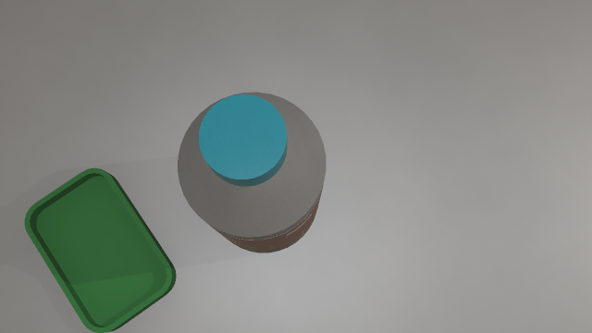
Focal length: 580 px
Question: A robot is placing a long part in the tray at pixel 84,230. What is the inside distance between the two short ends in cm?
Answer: 7.6 cm

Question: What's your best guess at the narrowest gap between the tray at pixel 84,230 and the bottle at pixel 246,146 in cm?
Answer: 3.1 cm

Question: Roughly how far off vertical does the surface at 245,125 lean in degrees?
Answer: 90 deg

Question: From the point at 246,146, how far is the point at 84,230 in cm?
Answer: 16.5 cm

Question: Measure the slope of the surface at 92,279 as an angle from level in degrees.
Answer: 0 deg

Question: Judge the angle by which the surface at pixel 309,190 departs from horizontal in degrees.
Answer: 57 deg

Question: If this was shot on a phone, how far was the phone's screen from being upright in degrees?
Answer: 78 deg

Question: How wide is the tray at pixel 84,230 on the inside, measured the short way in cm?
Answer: 4.8 cm

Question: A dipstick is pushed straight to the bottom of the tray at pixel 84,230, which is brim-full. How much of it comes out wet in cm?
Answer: 0.8 cm

